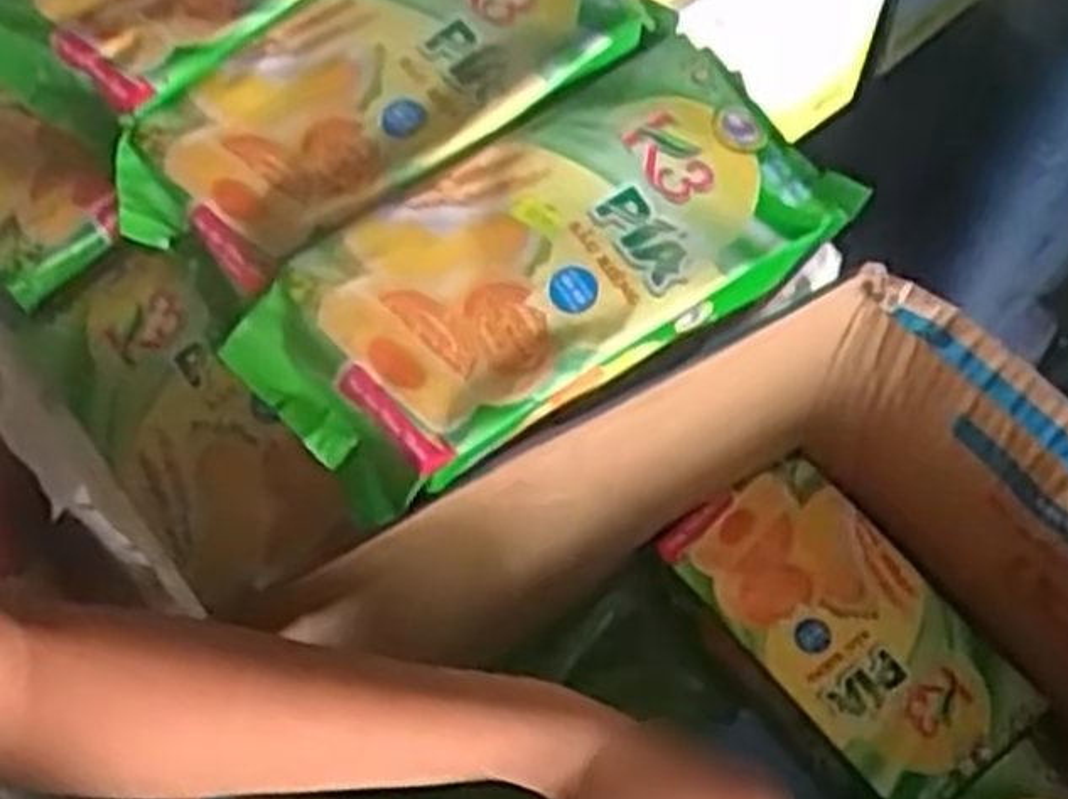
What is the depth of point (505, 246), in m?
0.51
